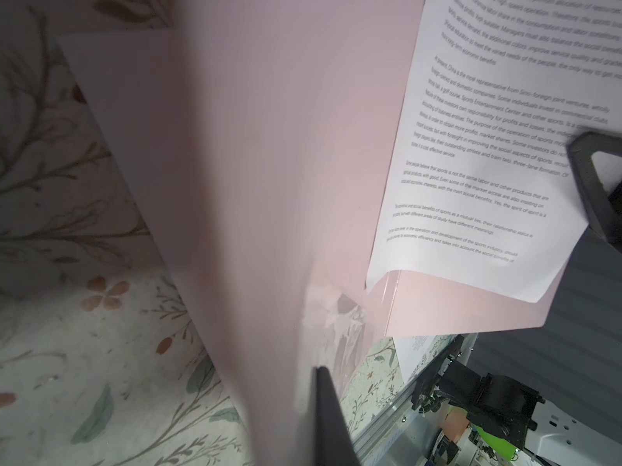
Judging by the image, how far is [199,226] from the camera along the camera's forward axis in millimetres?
113

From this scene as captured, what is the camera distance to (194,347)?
13.1 cm

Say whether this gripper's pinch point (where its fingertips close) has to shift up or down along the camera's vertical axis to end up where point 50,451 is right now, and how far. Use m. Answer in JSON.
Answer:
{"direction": "down", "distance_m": 0.028}

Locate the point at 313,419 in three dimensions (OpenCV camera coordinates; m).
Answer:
(0.001, 0.047, 0.070)

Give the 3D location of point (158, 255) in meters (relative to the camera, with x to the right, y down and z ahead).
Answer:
(-0.062, 0.009, 0.106)

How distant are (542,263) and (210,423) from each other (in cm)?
29.3

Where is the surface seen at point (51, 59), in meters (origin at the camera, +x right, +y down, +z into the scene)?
(-0.071, -0.045, 0.072)

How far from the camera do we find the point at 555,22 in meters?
0.162

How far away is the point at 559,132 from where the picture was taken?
190 millimetres

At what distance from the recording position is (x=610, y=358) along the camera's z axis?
563 mm

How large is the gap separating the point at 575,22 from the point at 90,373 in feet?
1.025

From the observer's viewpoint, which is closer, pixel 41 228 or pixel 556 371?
pixel 41 228

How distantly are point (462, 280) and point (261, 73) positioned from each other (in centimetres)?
23.5

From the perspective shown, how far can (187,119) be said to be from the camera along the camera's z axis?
0.319 ft

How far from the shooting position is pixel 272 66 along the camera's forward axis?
4.12 inches

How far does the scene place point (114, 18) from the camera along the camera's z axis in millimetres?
78

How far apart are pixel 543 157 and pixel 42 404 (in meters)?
0.313

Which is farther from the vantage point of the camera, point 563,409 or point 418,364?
point 563,409

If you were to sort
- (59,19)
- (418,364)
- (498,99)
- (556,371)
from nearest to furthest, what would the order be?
(59,19) → (498,99) → (418,364) → (556,371)

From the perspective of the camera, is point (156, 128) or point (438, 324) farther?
point (438, 324)

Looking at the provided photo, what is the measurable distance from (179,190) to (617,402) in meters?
0.923

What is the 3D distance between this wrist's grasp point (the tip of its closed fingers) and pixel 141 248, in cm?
8.0

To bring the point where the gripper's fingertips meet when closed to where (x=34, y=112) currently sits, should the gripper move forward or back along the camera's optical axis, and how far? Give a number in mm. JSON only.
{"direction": "back", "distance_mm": 21}

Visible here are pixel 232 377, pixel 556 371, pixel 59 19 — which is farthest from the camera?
pixel 556 371

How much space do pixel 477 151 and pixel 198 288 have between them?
0.206m

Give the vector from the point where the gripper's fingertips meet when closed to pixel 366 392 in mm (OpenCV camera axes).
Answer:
(66, 125, 213)

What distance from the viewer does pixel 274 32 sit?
0.101 metres
